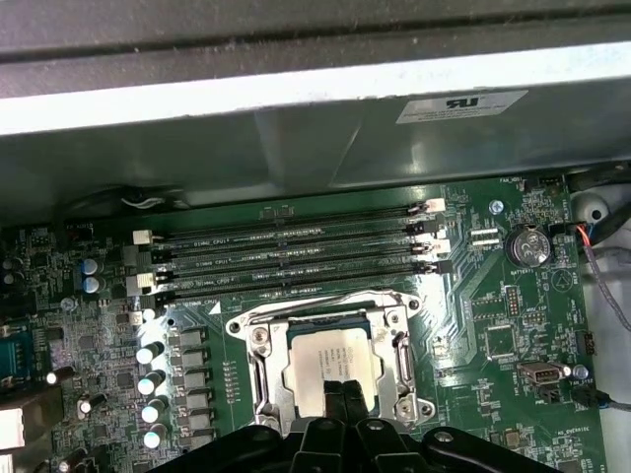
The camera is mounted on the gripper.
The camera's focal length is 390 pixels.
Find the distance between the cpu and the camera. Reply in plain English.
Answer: In camera coordinates, the cpu has a depth of 19.4 centimetres.
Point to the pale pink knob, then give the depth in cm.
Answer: I can't answer that: there isn't a pale pink knob in the photo.
